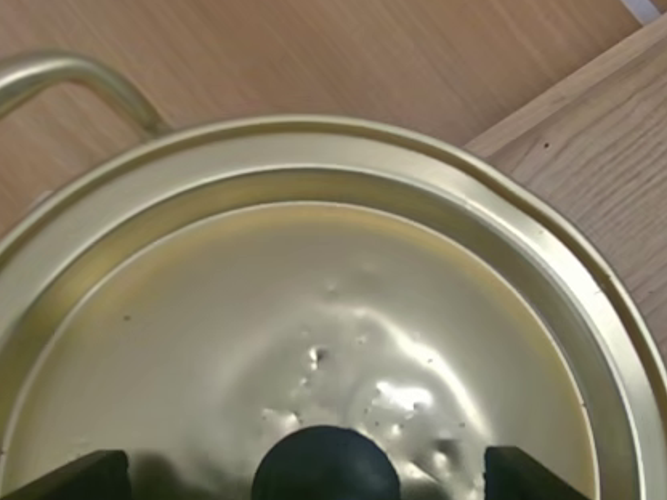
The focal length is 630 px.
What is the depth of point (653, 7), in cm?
27.0
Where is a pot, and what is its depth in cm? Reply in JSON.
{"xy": [246, 282], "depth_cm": 14.1}
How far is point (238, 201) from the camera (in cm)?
14.3
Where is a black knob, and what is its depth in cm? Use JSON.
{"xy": [324, 486], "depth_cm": 11.2}
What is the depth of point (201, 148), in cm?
14.0
